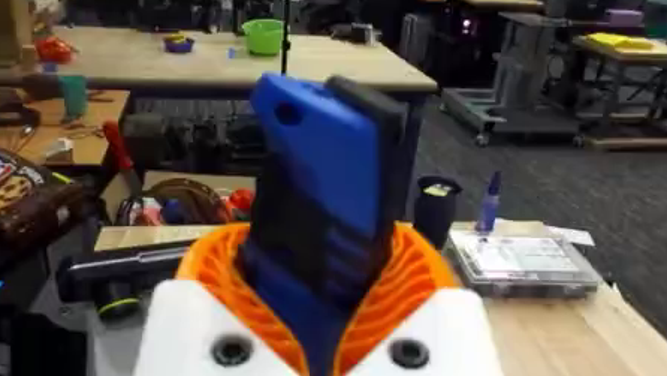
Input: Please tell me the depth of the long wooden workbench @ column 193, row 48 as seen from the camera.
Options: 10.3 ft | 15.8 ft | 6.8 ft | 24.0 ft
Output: 10.3 ft
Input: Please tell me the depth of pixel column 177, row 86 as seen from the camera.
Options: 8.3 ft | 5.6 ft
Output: 8.3 ft
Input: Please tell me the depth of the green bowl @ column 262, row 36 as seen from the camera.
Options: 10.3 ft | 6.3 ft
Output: 10.3 ft
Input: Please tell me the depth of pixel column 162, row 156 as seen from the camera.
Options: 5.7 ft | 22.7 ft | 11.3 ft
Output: 11.3 ft
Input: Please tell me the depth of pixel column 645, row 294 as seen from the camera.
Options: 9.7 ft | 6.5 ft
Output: 9.7 ft
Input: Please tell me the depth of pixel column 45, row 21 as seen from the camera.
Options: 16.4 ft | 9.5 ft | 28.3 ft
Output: 9.5 ft
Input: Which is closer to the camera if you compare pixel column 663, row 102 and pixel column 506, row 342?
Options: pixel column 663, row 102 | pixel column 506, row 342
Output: pixel column 506, row 342
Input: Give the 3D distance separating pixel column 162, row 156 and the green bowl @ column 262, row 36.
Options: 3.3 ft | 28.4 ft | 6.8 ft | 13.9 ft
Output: 3.3 ft
